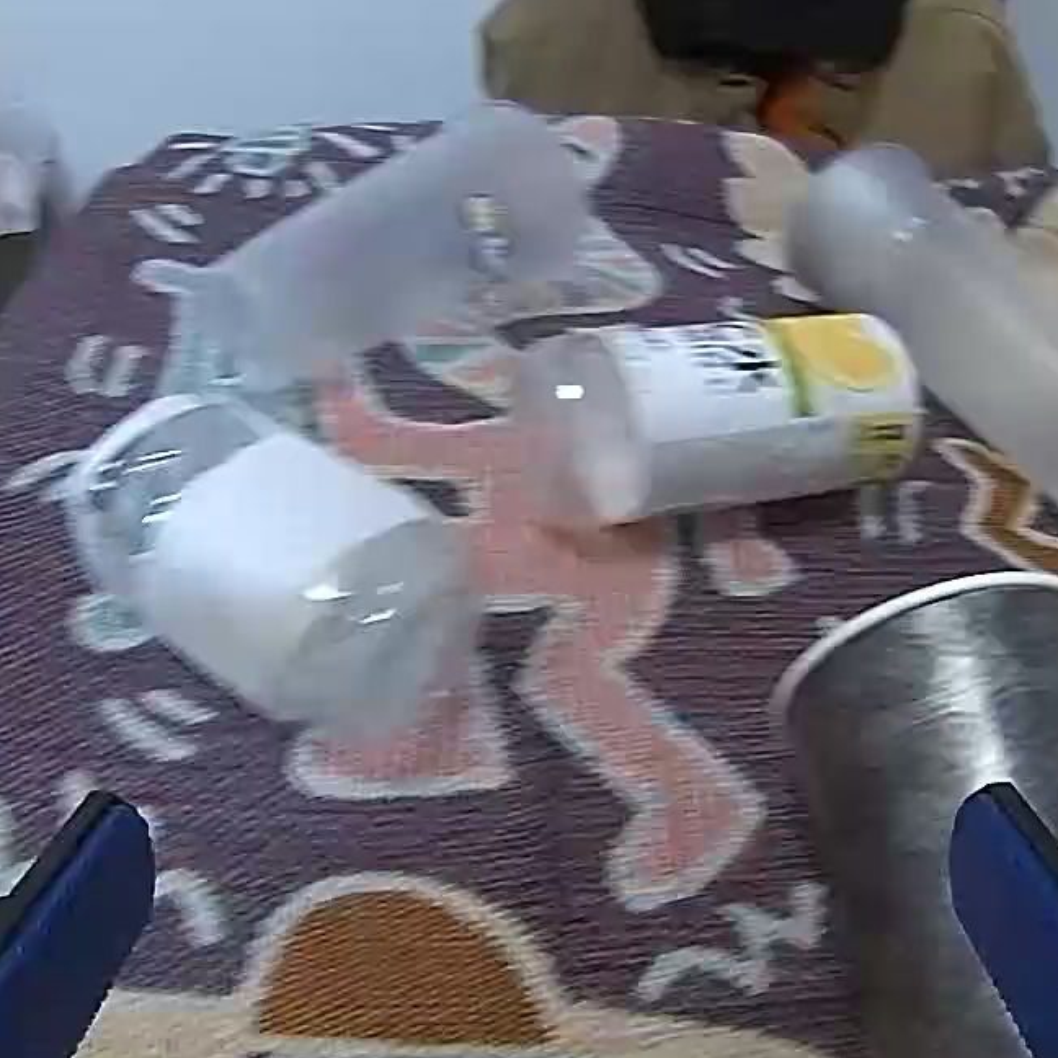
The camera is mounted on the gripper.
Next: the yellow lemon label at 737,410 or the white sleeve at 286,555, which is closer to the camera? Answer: The white sleeve.
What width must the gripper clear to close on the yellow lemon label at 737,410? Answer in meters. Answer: Something like 0.060 meters.
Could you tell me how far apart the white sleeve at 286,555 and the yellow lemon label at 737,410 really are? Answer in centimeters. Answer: I get 14.7 centimeters.
